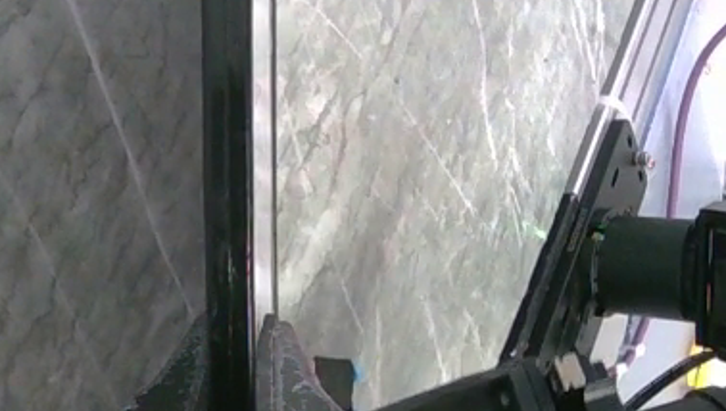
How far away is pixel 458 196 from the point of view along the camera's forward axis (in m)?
0.422

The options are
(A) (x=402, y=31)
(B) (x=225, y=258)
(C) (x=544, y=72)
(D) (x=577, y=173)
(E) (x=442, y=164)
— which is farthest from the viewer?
(D) (x=577, y=173)

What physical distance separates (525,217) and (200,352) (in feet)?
1.291

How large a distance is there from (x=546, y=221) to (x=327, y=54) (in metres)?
0.227

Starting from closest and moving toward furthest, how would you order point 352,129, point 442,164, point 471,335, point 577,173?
point 352,129, point 442,164, point 471,335, point 577,173

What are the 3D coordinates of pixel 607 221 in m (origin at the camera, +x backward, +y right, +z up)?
(-0.542, 0.154, -0.011)

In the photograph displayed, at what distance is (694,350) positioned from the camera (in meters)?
0.721

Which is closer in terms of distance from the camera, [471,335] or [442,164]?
[442,164]

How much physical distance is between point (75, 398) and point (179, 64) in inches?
4.37

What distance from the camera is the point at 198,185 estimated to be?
0.278 m

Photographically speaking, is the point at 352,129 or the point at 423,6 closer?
the point at 352,129

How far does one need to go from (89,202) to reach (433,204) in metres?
0.196

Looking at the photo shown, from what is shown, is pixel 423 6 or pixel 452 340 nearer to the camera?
pixel 423 6

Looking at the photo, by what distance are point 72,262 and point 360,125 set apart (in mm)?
151

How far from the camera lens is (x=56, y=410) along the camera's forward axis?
23.5cm

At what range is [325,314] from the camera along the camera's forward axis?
33.8 cm

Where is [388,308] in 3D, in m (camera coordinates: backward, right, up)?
(-0.375, 0.011, -0.046)

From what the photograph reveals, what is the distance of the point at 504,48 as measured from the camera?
456 millimetres

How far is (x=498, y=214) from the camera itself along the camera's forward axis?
45.9 centimetres

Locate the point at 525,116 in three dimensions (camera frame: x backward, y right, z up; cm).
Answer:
(-48.0, 9.0, 5.0)

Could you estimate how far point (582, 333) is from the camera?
0.533 m

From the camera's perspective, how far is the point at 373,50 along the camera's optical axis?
0.357 m

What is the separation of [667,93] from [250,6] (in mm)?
640
